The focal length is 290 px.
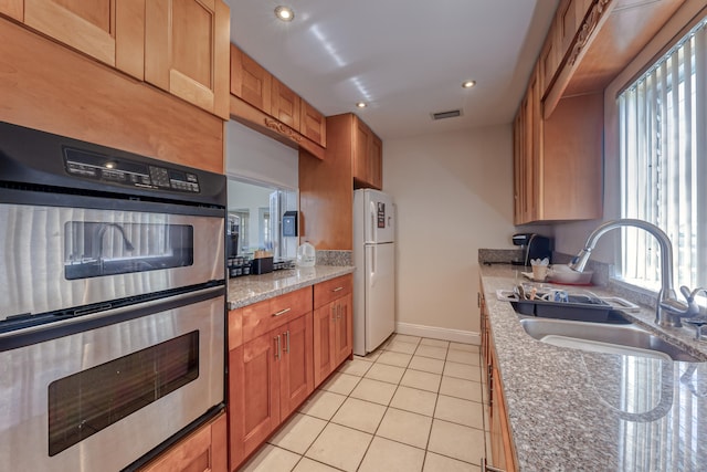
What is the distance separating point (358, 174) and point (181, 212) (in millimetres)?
1982

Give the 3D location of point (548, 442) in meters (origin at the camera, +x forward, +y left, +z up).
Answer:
(0.44, -0.30, -0.32)

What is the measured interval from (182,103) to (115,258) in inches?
25.5

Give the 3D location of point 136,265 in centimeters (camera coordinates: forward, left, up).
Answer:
(94, 71, -10)

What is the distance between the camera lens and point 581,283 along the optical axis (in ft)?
5.96

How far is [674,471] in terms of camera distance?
376 millimetres

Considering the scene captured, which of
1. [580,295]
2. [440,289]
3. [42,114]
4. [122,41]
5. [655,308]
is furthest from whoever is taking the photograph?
[440,289]

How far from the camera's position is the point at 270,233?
2639mm

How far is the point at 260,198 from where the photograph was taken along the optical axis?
8.24 feet

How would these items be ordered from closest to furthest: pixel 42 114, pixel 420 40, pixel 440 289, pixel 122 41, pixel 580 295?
1. pixel 42 114
2. pixel 122 41
3. pixel 580 295
4. pixel 420 40
5. pixel 440 289

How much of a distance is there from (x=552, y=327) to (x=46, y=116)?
1.87 m

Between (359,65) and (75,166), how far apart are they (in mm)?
1747

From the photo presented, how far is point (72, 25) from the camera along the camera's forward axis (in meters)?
0.83

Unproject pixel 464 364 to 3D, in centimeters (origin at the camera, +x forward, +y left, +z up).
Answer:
(265, -103, -119)

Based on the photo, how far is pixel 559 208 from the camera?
5.88ft

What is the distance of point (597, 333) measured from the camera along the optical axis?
1133 millimetres

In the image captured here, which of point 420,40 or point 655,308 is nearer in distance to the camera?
point 655,308

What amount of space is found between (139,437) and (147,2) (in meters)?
1.49

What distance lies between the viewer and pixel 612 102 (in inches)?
64.2

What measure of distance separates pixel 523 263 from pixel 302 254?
2275 millimetres

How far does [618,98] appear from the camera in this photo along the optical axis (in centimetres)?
158

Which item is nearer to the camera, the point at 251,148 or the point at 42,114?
the point at 42,114

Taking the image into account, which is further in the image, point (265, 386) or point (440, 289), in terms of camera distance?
point (440, 289)
